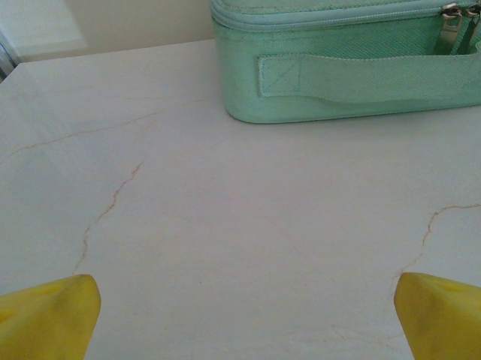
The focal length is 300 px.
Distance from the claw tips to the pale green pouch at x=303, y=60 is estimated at 7 inches.
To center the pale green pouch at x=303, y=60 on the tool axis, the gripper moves 2 inches right and 2 inches up.
